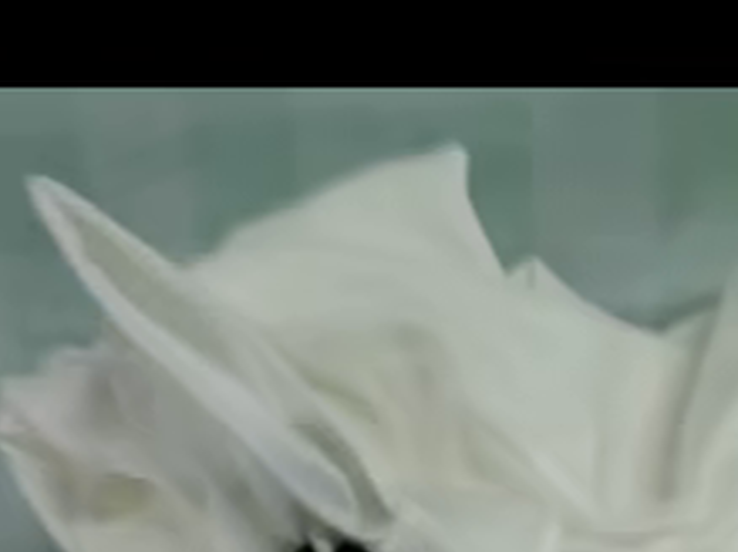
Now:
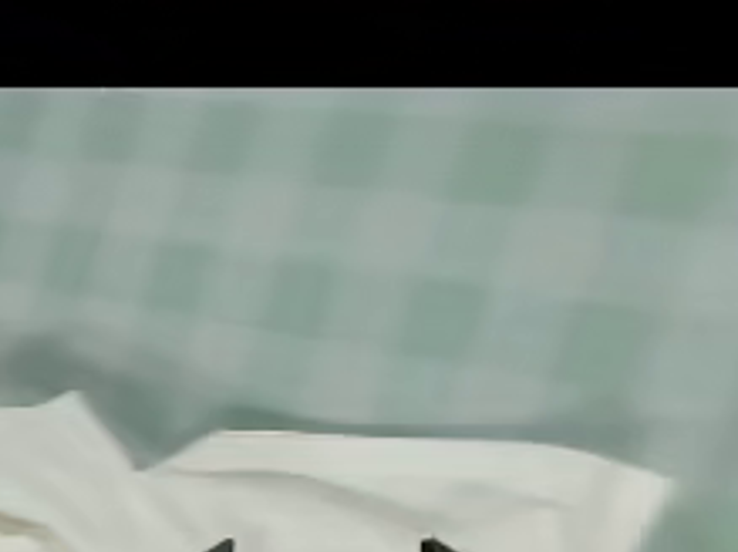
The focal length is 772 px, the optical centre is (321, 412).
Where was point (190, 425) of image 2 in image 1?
out of view
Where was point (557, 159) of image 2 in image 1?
out of view
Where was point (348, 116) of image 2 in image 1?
out of view
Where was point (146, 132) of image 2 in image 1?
out of view
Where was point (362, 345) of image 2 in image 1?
out of view
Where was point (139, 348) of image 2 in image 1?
out of view
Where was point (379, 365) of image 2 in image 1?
out of view
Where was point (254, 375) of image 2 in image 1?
out of view
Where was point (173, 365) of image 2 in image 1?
out of view
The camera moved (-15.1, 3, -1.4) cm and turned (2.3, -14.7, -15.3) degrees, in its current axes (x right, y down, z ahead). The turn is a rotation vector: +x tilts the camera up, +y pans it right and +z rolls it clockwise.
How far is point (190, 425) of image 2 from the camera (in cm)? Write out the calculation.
Same point in image 1: out of view, so can't triangulate
Estimated depth ≈ 43.9 cm
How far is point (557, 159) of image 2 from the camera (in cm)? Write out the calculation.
Same point in image 1: out of view, so can't triangulate
Estimated depth ≈ 36.1 cm
